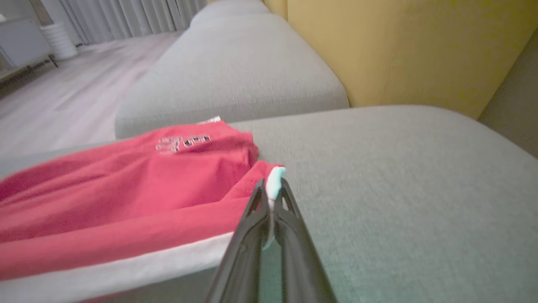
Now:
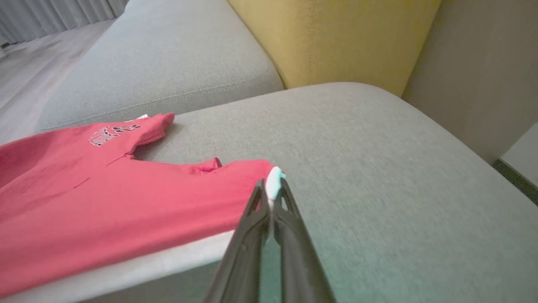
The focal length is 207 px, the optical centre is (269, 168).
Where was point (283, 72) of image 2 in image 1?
[350, 90]
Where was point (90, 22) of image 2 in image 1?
[153, 32]
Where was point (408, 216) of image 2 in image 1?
[537, 250]
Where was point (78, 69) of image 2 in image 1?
[158, 69]
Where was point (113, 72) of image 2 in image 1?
[192, 75]
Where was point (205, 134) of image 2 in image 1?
[297, 140]
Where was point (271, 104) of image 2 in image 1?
[357, 118]
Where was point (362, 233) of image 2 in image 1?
[495, 262]
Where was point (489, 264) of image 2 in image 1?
out of view
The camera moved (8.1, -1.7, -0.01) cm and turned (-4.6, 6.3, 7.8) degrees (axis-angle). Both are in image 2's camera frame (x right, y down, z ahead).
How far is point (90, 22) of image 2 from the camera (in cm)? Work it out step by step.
Match in image 1: (153, 32)
Lens distortion: too large to triangulate
Depth by eye ~ 247.3 cm
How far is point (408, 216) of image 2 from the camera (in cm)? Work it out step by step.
Match in image 1: (537, 250)
Lens distortion: too large to triangulate
Depth by eye ~ 17.2 cm
